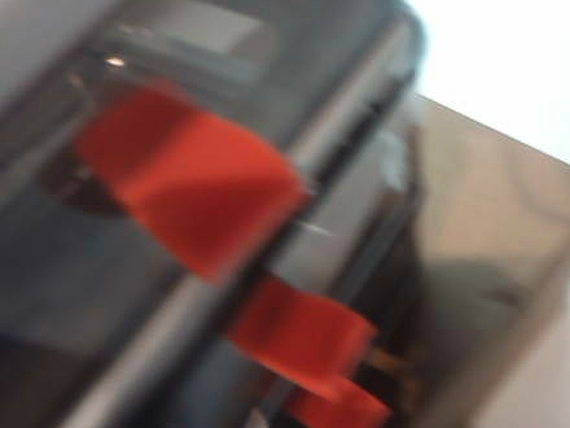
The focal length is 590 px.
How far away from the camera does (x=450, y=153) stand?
0.221 metres

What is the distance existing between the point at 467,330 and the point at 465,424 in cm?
8.4

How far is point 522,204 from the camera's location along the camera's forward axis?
0.667 ft

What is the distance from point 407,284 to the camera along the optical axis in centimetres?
19.6

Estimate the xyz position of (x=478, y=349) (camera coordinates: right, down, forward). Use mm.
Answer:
(62, 43, 185)

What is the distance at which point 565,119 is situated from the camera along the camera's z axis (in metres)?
0.324

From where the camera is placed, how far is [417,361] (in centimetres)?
18.6

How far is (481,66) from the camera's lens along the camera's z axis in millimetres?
360

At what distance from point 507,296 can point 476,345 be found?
0.77 inches

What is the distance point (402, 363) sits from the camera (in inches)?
7.33

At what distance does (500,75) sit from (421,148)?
15.8 centimetres

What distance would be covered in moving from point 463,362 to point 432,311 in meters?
0.019

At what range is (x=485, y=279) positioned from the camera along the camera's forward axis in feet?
0.633

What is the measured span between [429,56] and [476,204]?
0.635 feet

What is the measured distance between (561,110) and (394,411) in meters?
0.224

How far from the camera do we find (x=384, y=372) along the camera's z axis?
186mm

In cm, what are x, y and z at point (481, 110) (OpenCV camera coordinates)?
(11.4, -6.0, 34.1)

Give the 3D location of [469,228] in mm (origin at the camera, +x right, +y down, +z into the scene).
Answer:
(64, 5, 203)
